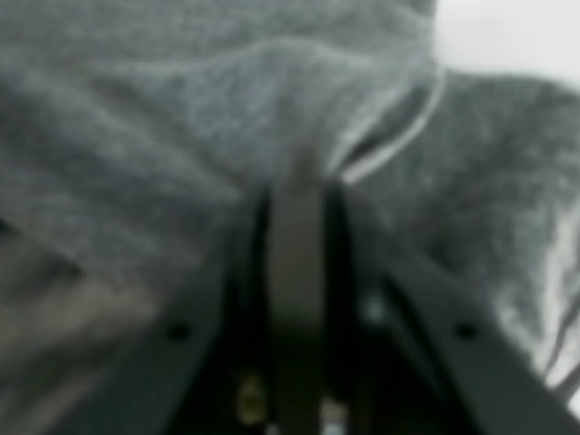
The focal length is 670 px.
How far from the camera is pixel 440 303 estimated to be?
0.086m

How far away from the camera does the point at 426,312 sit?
0.085 metres

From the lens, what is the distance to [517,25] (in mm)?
184

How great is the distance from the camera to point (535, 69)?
182 mm

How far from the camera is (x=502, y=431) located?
64 millimetres

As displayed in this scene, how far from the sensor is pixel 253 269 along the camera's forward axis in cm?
9.7
